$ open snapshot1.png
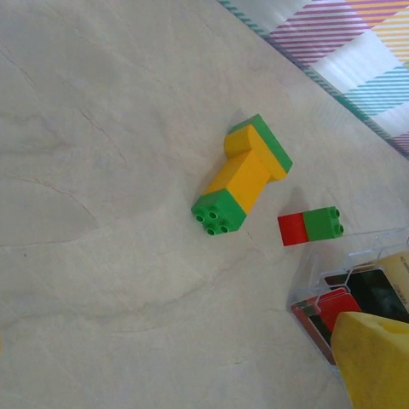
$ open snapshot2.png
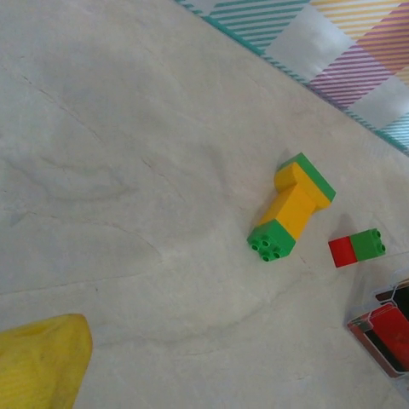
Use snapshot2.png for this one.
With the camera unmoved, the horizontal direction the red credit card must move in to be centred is left.
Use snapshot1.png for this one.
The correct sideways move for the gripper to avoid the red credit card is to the left.
